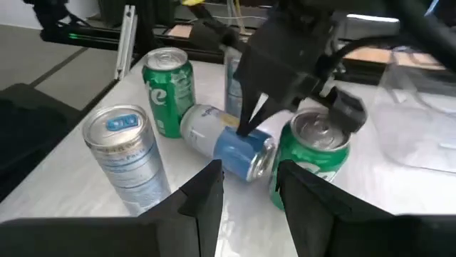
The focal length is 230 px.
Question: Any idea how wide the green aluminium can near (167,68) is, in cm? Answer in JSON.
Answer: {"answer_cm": 5.9}

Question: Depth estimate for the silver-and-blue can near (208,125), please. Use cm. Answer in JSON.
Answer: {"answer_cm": 28.9}

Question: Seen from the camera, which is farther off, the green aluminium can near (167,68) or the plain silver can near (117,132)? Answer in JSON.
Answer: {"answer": "green aluminium can"}

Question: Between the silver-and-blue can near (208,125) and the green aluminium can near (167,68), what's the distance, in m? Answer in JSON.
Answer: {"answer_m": 0.085}

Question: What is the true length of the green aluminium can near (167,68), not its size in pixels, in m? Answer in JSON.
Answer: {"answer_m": 0.127}

